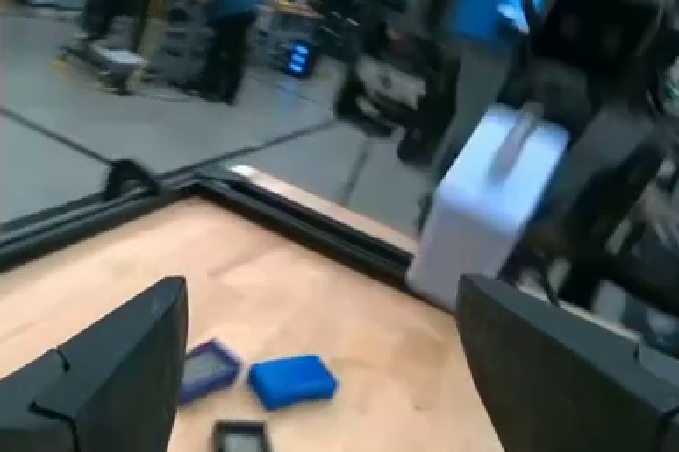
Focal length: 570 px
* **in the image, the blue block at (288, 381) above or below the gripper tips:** below
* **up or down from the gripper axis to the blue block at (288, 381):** down
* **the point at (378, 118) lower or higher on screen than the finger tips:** higher
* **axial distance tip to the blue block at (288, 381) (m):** 0.25
